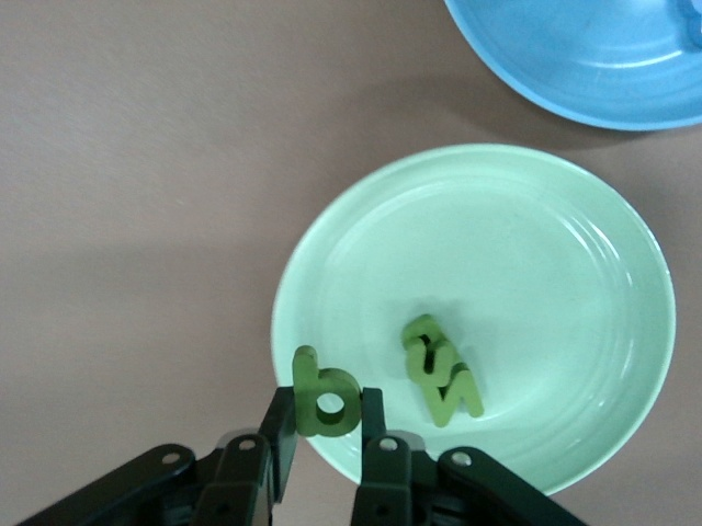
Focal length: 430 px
is the camera less than 50 centimetres away from the spot at (138,113)
yep
The green plate seen at (570,263) — depth? Give it in cm. Leave out the unit.
21.9
If I'm looking through this camera, how far away is the spot at (145,218)? Give it in cm. Leave out the unit.
23.0
In this picture, how far from the camera is the spot at (159,322)? Give it in cm. Leave out the unit.
24.5
The spot at (270,429) or the spot at (374,204): which one is farther away from the camera?
spot at (374,204)
Which object, the spot at (325,102) or the spot at (100,503), has more distance to the camera?
spot at (325,102)
Now find how far the spot at (325,102) is from the green plate seen at (570,263). Give it in cm. Leave out the unit.
15.0
Judging from the image, how far is the spot at (100,503) from the spot at (159,322)? Give it in cm. Leave out the unit.
16.4
